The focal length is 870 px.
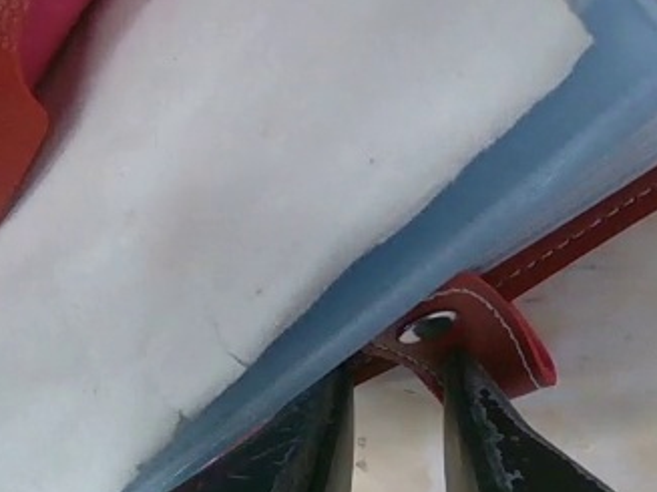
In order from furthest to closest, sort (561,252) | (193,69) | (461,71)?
(561,252), (193,69), (461,71)

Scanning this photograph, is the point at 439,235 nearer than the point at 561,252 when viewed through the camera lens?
Yes

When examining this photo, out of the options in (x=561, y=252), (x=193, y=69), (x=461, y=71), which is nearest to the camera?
(x=461, y=71)

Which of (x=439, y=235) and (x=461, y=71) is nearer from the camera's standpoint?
(x=461, y=71)

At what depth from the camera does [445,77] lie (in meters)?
0.07

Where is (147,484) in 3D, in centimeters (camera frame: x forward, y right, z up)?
(8.5, -1.7, -2.3)

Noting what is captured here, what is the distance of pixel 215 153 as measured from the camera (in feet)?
0.27

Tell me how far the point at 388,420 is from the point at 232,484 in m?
0.07

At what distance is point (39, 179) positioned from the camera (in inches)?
4.03

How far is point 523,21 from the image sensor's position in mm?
63

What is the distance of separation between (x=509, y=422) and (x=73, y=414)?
52 millimetres

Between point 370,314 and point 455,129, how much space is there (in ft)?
0.11

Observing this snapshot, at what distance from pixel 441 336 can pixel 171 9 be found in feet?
0.22

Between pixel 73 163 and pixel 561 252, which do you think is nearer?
pixel 73 163

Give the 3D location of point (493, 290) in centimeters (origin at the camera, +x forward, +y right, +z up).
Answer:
(13.2, 2.6, -0.7)

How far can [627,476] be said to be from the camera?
0.15 metres

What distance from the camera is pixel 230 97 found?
0.272ft

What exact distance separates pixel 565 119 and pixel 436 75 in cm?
2.2

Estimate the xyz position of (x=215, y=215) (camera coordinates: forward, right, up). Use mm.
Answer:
(81, -10, 3)

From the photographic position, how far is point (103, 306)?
9.0 cm

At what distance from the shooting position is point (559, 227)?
0.13 metres

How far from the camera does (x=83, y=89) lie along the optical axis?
9.8 cm

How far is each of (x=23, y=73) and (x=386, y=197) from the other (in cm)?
4.9
